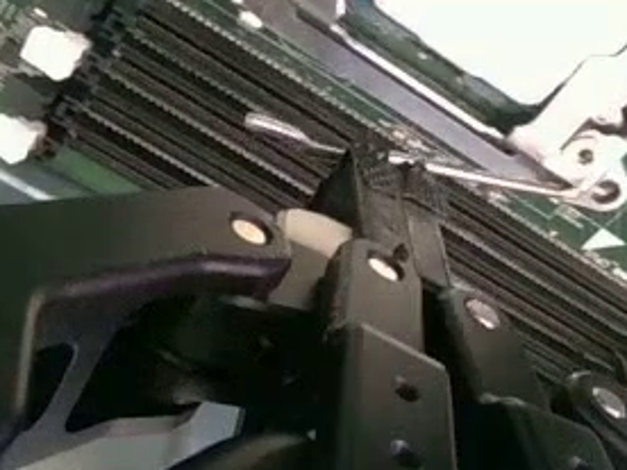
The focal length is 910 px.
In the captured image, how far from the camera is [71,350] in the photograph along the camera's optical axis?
0.304 ft

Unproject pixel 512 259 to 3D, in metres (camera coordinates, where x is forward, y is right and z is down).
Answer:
(0.194, 0.043, 0.005)

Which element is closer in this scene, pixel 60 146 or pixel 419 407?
pixel 419 407

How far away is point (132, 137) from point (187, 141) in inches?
0.45

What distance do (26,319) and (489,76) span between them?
10.8cm

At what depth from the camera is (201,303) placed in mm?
105

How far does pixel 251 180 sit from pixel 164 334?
0.082 m

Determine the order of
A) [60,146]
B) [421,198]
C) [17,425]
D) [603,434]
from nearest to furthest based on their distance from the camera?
[17,425] < [603,434] < [421,198] < [60,146]

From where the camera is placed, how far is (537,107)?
0.557ft

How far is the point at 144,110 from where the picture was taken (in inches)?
6.96

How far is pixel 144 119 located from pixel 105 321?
0.300 ft

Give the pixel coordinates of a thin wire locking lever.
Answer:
(285, 132)

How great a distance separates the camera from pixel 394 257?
0.409ft

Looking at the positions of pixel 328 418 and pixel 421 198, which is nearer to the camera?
pixel 328 418

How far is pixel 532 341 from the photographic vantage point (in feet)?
0.673

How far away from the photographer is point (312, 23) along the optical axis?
0.540ft

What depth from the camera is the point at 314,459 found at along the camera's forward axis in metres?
0.083

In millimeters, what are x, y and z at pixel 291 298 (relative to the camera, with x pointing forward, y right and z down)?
(114, -3, 8)
